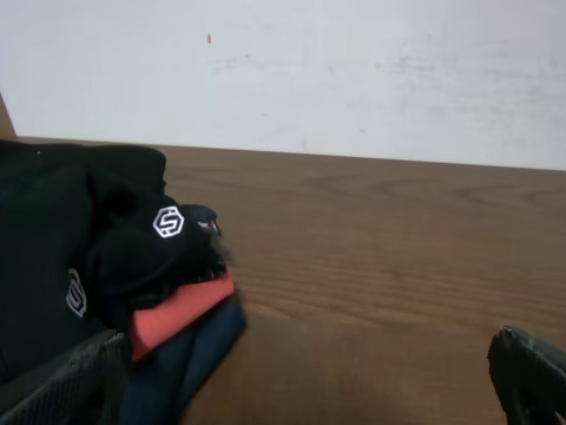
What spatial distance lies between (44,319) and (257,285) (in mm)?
206

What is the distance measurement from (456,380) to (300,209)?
0.851 feet

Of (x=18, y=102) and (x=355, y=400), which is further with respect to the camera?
(x=18, y=102)

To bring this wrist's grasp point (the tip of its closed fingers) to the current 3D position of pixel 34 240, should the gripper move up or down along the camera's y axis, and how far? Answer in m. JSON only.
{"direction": "up", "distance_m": 0.022}

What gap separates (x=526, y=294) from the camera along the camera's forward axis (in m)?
0.34

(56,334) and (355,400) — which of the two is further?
(355,400)

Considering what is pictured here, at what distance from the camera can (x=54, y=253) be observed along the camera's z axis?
0.576ft

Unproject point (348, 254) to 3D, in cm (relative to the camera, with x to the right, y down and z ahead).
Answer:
(6.8, 4.3, 39.1)

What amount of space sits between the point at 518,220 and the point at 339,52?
32.6cm

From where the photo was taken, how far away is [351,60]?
0.54m

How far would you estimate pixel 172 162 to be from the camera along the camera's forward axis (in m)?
0.59

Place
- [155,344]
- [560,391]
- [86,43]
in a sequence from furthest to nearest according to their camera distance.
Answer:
[86,43] → [155,344] → [560,391]

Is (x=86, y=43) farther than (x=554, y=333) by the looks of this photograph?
Yes

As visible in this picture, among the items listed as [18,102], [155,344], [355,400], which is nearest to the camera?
[155,344]

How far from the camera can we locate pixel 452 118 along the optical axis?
0.56 meters

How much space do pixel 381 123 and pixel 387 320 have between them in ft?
1.15

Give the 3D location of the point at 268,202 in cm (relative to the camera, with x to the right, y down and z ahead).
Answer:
(-1.7, -1.3, 48.2)

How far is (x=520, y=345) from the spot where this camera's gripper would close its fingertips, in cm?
4.8

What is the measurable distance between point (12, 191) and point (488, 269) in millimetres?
385

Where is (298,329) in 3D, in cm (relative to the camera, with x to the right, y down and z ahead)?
(1.3, 9.5, 30.9)

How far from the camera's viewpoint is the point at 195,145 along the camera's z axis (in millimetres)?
638

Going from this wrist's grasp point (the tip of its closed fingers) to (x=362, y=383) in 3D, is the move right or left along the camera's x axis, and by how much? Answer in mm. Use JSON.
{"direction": "right", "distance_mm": 50}

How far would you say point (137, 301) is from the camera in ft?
0.71

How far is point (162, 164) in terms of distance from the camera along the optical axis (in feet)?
1.00

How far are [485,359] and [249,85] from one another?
1.538 feet

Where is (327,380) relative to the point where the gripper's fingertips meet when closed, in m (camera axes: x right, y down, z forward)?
(0.025, 0.085, 0.175)

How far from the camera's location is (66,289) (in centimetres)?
17.1
